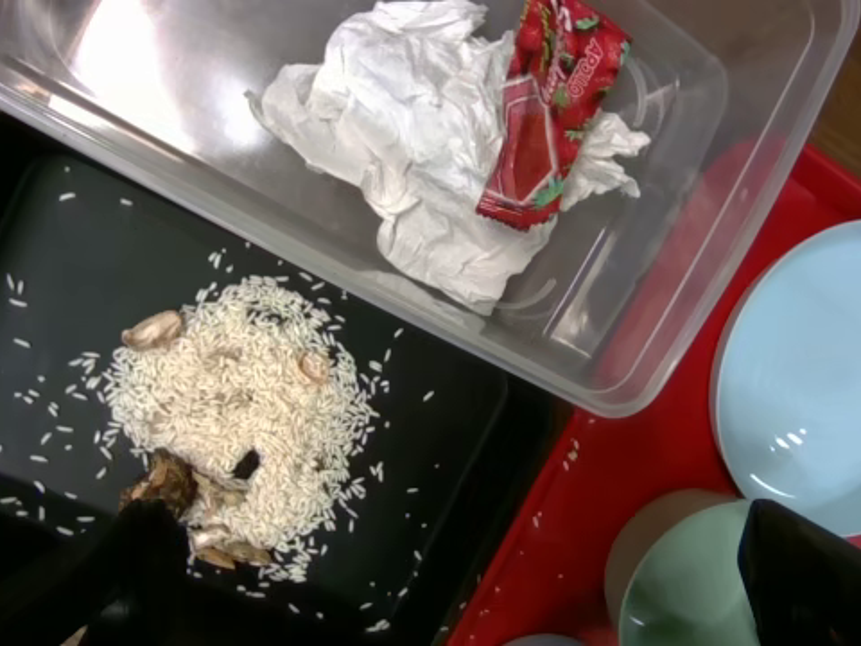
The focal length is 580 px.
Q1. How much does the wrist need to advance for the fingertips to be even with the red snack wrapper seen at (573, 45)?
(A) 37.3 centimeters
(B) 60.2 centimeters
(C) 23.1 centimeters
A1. (C)

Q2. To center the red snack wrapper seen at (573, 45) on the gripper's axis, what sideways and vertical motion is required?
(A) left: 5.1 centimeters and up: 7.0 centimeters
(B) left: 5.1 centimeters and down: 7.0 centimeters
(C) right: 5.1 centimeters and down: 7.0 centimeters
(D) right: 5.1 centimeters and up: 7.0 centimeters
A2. (D)

